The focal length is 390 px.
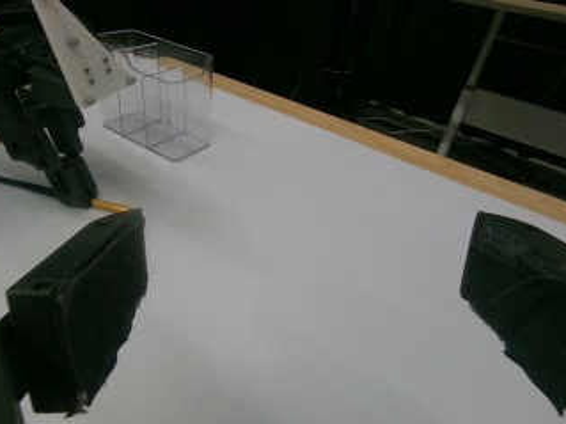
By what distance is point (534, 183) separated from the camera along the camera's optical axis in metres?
1.820

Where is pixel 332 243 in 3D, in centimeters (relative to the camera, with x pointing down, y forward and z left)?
(2.8, 33.6, -4.2)

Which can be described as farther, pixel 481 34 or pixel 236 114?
pixel 481 34

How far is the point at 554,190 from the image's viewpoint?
70.54 inches

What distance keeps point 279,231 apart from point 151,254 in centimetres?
10.9

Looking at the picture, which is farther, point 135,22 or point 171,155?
point 135,22

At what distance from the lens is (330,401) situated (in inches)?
8.83

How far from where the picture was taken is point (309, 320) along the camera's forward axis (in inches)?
10.57

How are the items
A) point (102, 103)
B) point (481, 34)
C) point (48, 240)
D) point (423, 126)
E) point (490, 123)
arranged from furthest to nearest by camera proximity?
point (423, 126)
point (481, 34)
point (490, 123)
point (102, 103)
point (48, 240)

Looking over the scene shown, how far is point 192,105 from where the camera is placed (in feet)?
1.279

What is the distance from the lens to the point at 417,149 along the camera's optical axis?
0.555 m

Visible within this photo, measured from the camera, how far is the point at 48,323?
57 millimetres

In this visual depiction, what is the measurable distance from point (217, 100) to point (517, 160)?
75.42 inches

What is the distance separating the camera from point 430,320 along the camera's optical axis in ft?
0.925

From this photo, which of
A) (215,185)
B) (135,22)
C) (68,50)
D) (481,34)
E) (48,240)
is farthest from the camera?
(481,34)

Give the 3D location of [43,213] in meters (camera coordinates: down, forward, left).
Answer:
(0.002, 0.317, 0.204)

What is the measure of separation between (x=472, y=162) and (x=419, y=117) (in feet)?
1.521

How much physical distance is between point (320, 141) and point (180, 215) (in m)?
0.224

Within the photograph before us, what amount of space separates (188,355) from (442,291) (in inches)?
7.81

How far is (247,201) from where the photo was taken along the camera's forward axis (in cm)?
37.0

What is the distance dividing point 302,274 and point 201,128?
209mm

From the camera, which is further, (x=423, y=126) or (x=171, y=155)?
(x=423, y=126)

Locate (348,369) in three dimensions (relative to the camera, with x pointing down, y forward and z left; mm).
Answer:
(99, 242, -41)
